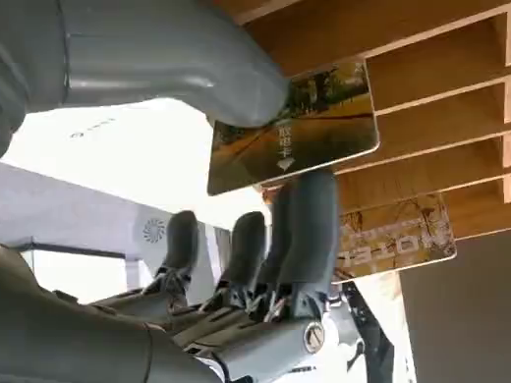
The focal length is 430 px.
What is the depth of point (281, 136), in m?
0.138
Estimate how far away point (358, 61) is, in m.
0.141
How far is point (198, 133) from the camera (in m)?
0.341
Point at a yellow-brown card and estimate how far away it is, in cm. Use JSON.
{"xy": [295, 128], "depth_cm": 13.7}
